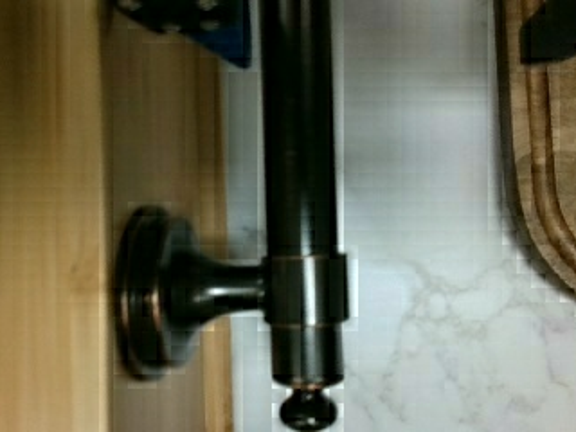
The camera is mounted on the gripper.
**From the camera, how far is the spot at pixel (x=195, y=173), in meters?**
0.212 meters

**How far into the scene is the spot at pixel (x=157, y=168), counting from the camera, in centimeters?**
16.9 centimeters

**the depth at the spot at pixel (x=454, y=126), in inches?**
9.4 inches

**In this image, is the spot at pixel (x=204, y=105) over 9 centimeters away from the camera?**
yes

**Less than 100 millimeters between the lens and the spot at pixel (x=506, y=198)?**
no

